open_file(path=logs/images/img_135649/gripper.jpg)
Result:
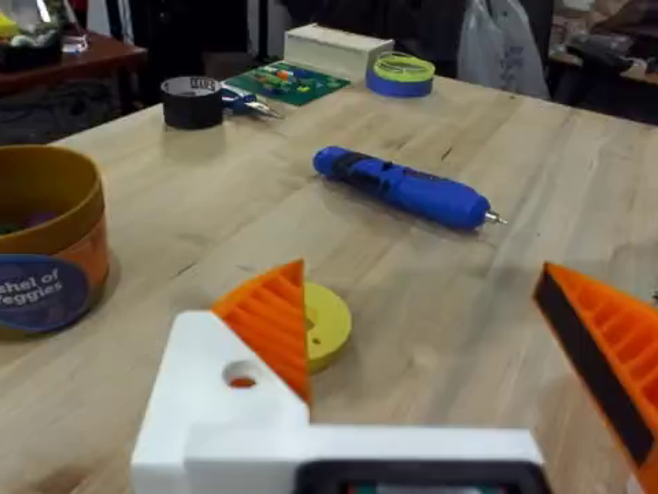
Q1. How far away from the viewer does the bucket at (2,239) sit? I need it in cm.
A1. 30.4 centimeters

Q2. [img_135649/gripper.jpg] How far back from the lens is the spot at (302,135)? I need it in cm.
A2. 71.5 centimeters

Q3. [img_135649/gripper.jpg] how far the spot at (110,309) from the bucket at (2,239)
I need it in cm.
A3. 11.5 centimeters

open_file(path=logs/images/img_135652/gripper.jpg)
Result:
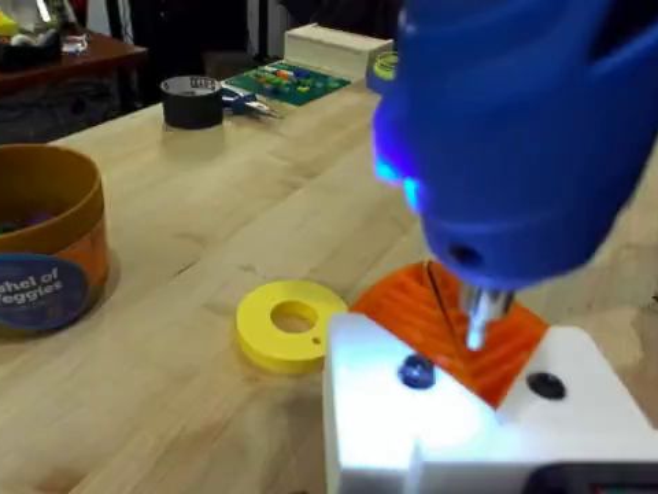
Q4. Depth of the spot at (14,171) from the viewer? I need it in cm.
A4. 41.2 centimeters

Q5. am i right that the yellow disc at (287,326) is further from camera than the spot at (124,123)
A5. nope

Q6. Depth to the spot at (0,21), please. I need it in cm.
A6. 144.9 centimeters

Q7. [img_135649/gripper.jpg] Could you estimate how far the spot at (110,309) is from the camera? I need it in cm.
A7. 40.1 centimeters

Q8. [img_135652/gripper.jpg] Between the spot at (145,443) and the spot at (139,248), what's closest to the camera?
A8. the spot at (145,443)

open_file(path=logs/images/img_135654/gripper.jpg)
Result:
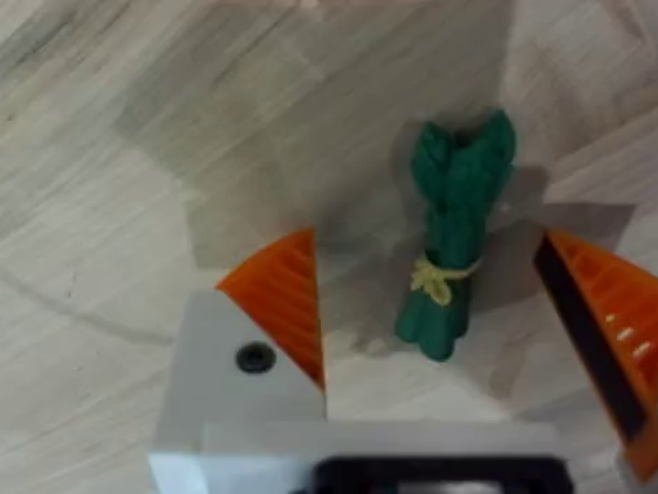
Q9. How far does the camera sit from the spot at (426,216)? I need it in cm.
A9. 18.4 centimeters

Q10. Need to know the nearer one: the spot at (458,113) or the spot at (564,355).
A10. the spot at (458,113)

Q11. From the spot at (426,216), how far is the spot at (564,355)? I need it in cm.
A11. 11.3 centimeters

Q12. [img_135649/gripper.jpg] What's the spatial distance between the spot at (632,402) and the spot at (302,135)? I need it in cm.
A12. 61.5 centimeters

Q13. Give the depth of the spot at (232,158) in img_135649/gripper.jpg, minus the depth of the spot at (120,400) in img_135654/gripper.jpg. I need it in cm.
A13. 40.2 centimeters

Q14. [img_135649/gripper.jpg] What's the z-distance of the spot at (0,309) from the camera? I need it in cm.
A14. 33.7 centimeters

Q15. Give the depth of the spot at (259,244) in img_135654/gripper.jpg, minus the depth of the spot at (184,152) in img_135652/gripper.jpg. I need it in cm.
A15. -44.4 centimeters

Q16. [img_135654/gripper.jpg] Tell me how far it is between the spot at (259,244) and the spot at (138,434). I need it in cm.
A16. 12.7 centimeters

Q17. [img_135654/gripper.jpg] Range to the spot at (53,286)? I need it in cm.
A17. 20.7 centimeters

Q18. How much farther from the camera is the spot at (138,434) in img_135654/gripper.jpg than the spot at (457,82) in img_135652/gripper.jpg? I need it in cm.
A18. 16.0 centimeters

